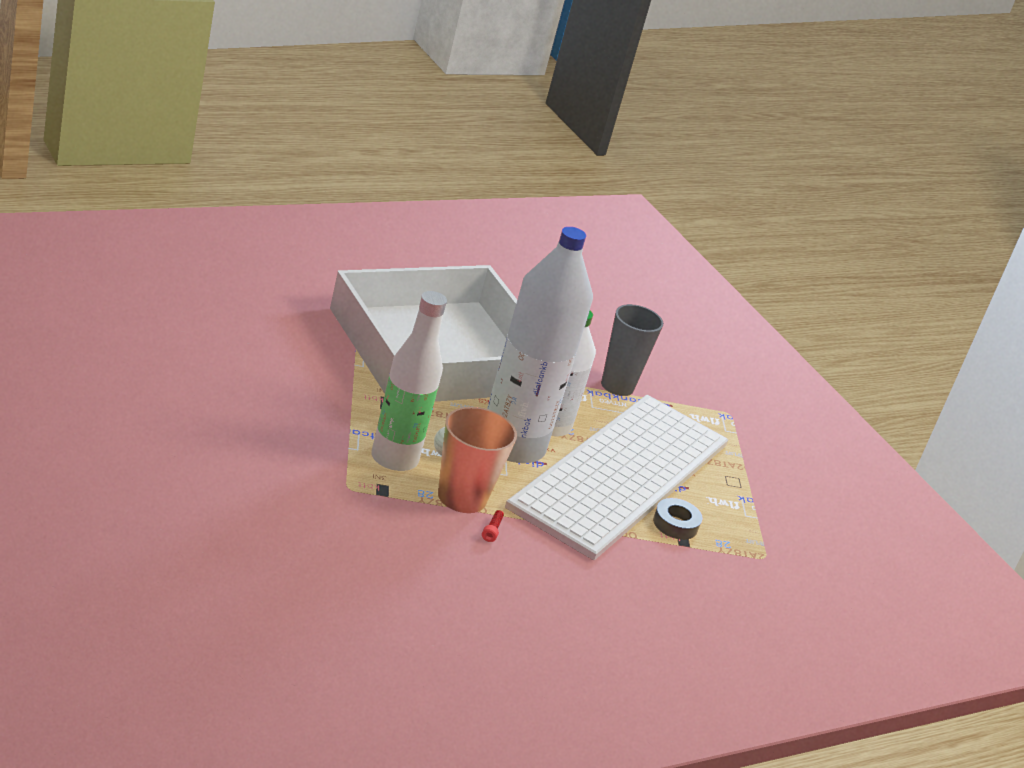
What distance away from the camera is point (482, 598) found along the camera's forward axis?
198.1 centimetres

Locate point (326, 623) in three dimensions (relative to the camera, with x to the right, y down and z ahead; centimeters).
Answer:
(-19.9, 25.6, 188.5)

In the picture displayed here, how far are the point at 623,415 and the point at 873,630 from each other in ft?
1.467

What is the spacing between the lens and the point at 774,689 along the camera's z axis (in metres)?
1.969

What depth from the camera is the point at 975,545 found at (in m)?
2.305

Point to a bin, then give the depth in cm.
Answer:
(461,328), 244.6 cm

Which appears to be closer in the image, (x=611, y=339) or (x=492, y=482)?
(x=492, y=482)

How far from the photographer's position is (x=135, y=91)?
4.149 meters

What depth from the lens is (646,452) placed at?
2272 mm

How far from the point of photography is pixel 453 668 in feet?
6.147

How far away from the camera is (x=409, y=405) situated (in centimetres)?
208.9

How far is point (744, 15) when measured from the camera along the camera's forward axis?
6089mm

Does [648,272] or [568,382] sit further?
[648,272]

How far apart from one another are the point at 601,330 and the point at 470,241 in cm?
27.0

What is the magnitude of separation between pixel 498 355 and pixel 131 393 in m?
0.520

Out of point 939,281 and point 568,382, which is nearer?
point 568,382

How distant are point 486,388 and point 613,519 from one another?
28.5cm

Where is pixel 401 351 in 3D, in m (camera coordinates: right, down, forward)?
(-0.130, -0.038, 2.075)
